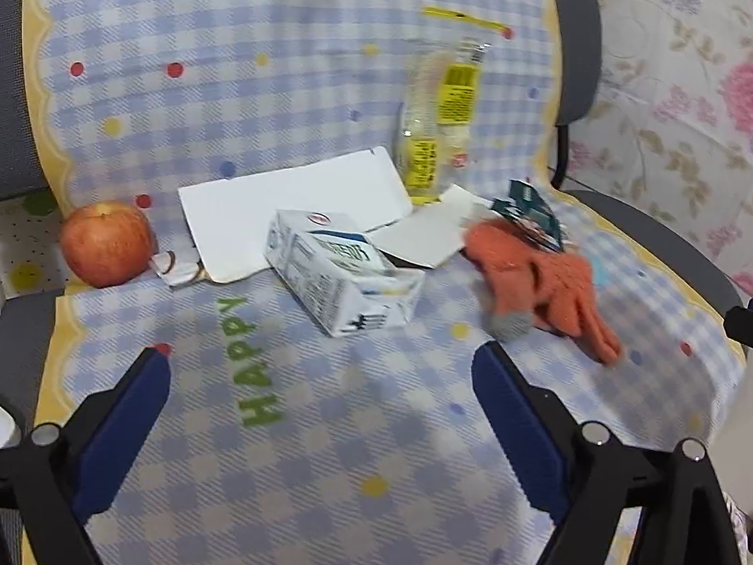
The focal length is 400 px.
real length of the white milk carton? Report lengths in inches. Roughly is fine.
5
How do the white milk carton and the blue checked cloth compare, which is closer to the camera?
blue checked cloth
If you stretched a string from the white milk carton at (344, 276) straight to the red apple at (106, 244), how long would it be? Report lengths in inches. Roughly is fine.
8
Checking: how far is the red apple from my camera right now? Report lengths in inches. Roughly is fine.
11
